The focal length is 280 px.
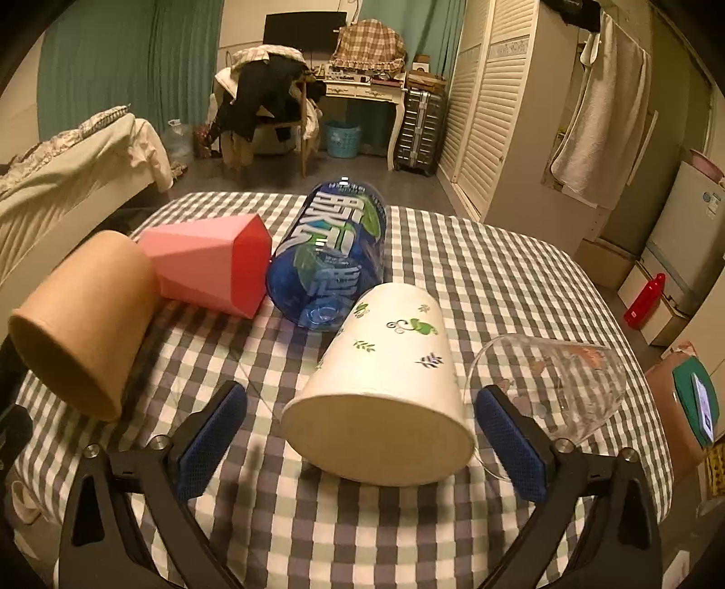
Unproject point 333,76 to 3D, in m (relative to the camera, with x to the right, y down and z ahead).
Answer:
(-0.237, -1.857, 1.704)

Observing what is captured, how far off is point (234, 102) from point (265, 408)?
5.427ft

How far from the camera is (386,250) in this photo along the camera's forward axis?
259 mm

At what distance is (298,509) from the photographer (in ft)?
0.33

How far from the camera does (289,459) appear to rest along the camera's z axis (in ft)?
0.39

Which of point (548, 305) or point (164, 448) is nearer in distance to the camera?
point (164, 448)

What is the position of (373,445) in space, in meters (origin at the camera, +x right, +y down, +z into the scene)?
(0.004, 0.048, 0.088)

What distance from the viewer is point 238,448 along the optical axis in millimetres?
117

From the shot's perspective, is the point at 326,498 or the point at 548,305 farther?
the point at 548,305

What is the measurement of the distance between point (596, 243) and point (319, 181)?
1.80 m

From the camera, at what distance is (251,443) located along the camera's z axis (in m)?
0.12

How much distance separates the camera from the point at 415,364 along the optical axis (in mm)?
88

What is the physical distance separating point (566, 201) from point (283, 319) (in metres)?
1.40

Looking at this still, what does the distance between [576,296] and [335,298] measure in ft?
0.92

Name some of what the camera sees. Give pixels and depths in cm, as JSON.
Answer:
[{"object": "white paper cup", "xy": [385, 385], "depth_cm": 7.7}, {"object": "checked tablecloth", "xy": [476, 254], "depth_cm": 28.1}, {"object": "blue bottle", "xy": [331, 258], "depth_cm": 13.8}]

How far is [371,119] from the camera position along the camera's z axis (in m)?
2.06

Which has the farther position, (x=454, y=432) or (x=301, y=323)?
(x=301, y=323)

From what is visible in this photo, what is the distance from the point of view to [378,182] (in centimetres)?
185.7
